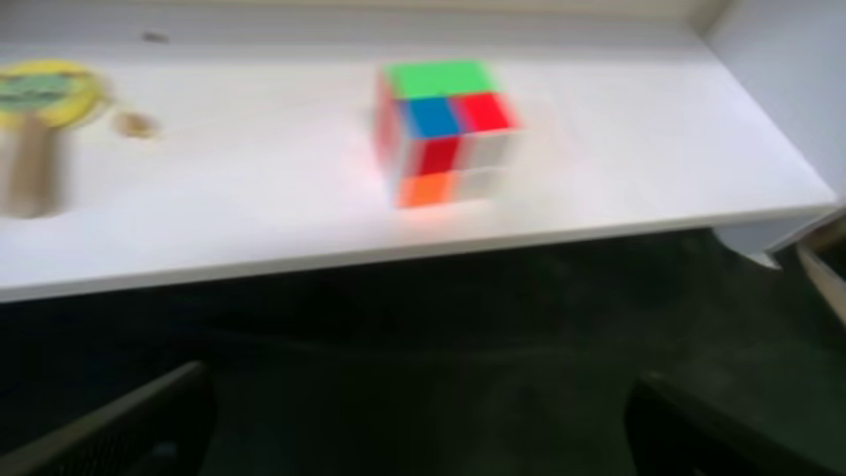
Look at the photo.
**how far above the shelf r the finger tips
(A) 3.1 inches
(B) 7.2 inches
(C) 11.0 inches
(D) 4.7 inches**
A

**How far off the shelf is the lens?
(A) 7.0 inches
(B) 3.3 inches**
A

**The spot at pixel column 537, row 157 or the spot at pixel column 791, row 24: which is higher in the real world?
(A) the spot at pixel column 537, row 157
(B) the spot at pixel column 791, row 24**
B

